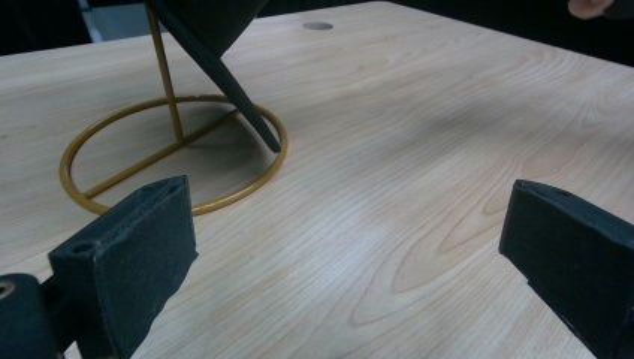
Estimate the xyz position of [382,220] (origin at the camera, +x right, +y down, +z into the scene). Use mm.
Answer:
(39, 25, 197)

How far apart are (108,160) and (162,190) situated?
0.626 feet

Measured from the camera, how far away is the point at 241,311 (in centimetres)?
14.9

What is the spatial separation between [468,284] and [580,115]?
0.866ft

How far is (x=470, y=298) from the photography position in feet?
0.522

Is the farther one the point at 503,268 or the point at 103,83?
the point at 103,83

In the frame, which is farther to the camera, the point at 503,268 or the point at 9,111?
the point at 9,111

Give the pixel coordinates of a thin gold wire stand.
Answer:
(180, 145)

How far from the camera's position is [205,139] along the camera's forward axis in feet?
0.840

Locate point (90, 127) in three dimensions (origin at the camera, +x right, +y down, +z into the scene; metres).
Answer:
(-0.180, -0.041, 0.255)

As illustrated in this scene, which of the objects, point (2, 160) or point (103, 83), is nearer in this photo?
point (2, 160)

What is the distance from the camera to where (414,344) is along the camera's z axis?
141 millimetres

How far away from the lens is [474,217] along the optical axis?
0.663 feet

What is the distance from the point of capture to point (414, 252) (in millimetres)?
180

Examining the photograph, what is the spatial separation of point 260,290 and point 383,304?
2.34 inches

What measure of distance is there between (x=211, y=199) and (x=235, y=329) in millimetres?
87

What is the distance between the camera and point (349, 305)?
0.504 feet

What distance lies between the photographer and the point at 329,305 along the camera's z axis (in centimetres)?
15.3
